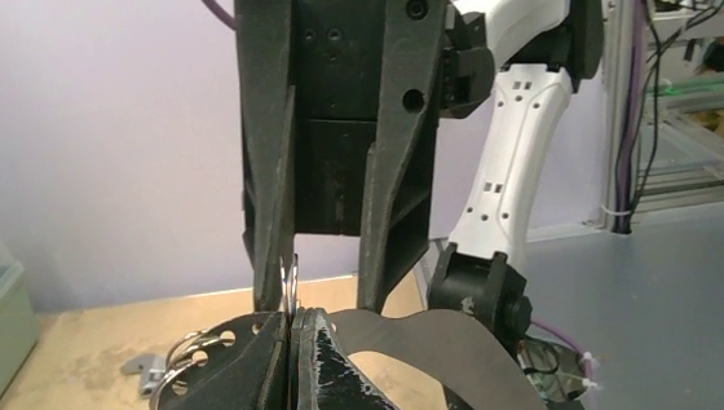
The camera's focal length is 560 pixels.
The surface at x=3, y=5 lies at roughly 26.4 inches from the camera.
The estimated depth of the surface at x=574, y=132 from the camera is 30.5 inches.
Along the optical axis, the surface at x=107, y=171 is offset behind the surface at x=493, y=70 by 16.6 inches.
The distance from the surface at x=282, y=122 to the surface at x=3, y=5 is 26.6 inches.
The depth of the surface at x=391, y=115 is 7.4 inches.
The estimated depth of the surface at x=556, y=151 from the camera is 31.0 inches.
